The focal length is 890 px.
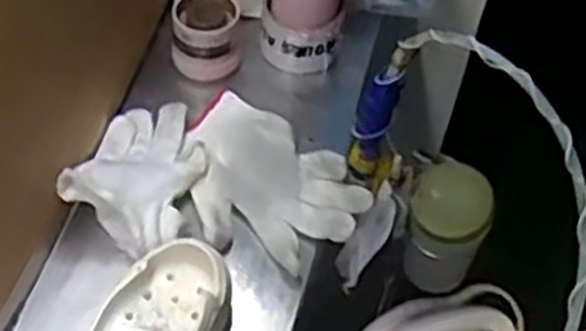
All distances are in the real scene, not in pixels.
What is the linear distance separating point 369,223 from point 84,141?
0.31 metres

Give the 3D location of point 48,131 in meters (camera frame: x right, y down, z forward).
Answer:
(-0.254, -0.035, 0.906)

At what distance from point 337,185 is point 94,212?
213 mm

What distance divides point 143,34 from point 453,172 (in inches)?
13.12

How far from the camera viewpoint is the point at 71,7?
0.82 metres

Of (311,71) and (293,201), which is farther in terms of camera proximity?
(311,71)

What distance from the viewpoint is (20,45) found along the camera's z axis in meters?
0.84

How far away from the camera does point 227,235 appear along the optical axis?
0.75 meters

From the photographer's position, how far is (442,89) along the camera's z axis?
127.0 cm

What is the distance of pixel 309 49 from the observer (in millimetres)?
877

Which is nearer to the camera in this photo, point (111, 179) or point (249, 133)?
point (111, 179)

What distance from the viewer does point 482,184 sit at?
2.805 ft

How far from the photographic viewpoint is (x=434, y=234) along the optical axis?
846 mm

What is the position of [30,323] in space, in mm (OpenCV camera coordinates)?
(-209, 127, 698)

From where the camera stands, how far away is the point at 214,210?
0.77 meters

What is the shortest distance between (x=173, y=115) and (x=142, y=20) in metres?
0.12

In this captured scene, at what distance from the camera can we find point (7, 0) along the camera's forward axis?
80.6cm

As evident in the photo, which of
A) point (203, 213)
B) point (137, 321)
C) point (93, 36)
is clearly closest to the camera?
point (137, 321)

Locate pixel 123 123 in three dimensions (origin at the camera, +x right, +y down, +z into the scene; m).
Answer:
(-0.158, -0.039, 0.818)

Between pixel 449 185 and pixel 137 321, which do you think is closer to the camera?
pixel 137 321

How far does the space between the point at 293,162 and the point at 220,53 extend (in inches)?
5.71

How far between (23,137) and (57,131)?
0.04m

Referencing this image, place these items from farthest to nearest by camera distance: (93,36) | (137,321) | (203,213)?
1. (93,36)
2. (203,213)
3. (137,321)
